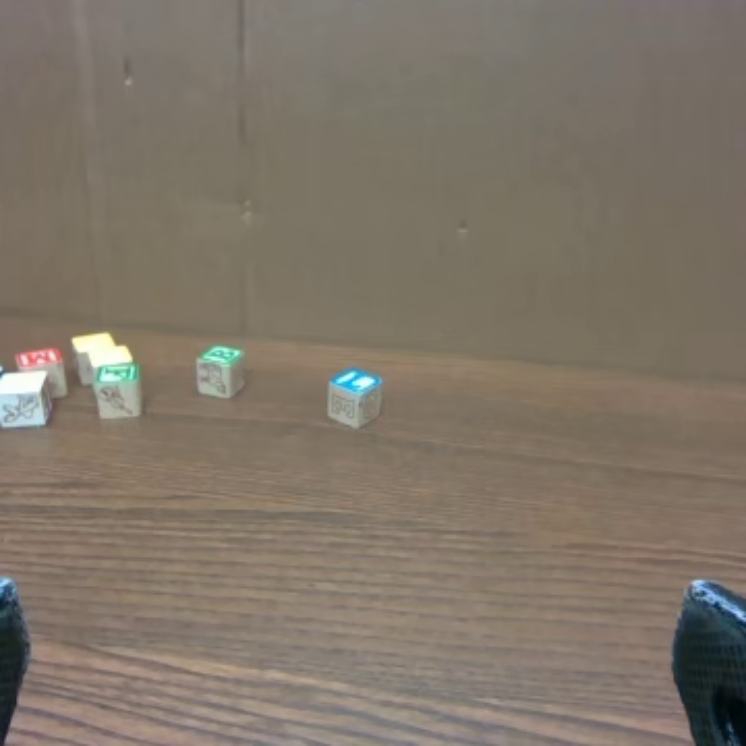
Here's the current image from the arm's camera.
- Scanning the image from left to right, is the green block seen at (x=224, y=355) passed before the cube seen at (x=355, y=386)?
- yes
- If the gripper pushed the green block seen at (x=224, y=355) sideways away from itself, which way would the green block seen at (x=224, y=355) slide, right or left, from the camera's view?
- left
